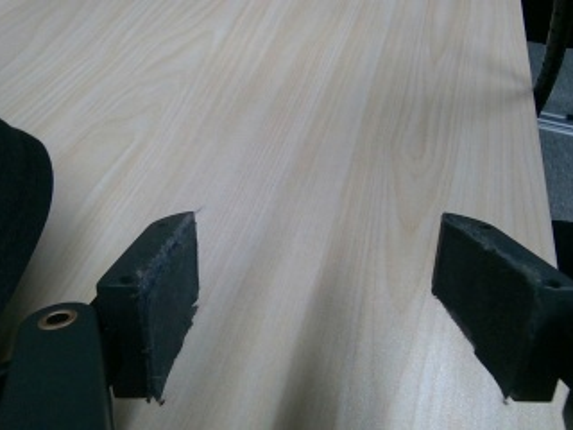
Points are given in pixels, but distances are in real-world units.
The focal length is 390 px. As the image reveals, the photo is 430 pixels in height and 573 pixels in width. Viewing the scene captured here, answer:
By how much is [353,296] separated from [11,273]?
12.8 cm

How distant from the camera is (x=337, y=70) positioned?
0.894 feet

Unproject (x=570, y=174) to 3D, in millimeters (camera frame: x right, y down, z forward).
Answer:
(836, -119, 1144)

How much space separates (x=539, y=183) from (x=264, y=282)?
6.36 inches

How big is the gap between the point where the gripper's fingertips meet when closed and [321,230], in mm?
78

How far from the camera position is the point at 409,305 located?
168mm

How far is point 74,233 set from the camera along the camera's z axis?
7.29 inches

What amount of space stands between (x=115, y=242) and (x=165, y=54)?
0.528ft

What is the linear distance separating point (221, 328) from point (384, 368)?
0.067 meters

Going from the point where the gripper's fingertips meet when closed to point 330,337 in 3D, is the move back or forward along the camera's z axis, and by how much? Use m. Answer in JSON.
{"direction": "forward", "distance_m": 0.045}

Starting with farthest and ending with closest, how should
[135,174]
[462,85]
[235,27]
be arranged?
[235,27], [462,85], [135,174]

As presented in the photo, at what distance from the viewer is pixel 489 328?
0.083 m

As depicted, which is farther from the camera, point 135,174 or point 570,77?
point 570,77

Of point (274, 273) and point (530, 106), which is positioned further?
point (530, 106)

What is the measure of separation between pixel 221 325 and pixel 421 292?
8.8 centimetres

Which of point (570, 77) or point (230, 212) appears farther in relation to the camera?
point (570, 77)

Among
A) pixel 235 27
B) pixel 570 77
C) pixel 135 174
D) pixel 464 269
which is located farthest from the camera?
pixel 570 77

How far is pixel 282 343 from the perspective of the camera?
0.515ft

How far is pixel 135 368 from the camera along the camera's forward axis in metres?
0.072

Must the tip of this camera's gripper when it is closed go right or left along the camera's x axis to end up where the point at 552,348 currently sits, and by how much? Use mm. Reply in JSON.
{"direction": "right", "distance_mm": 40}

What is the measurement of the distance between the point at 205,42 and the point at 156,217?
163mm

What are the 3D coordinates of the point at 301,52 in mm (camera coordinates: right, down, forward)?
(11, -119, 285)

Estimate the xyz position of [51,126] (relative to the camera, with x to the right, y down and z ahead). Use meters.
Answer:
(-0.141, -0.053, 0.230)

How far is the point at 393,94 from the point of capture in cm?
25.9

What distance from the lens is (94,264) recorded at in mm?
175

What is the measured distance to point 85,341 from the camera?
0.197 feet

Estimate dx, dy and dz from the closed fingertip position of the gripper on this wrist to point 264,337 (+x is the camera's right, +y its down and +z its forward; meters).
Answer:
(-0.018, 0.042, 0.045)
